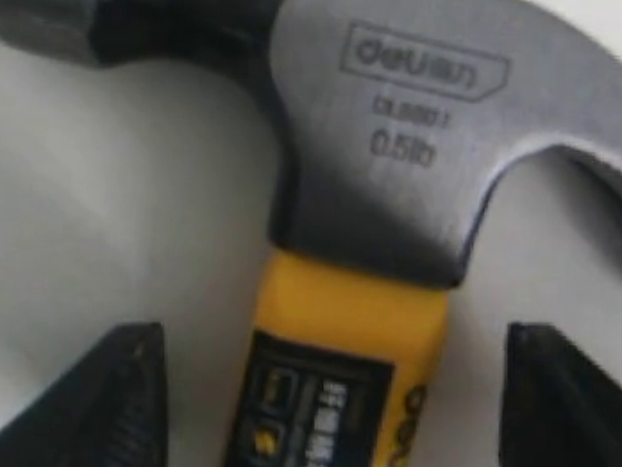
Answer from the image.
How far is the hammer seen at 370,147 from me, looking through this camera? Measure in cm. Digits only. 10.4
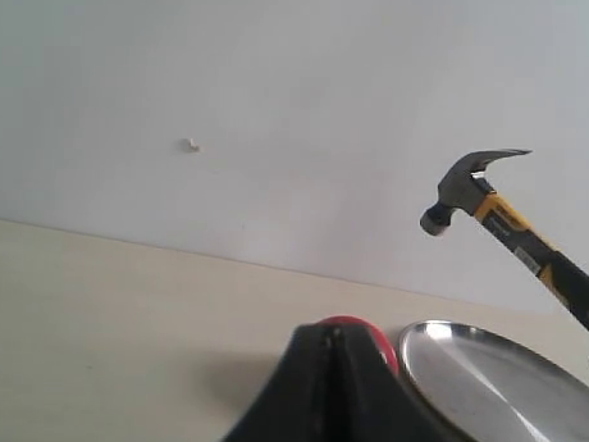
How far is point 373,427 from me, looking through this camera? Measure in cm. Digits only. 8.1
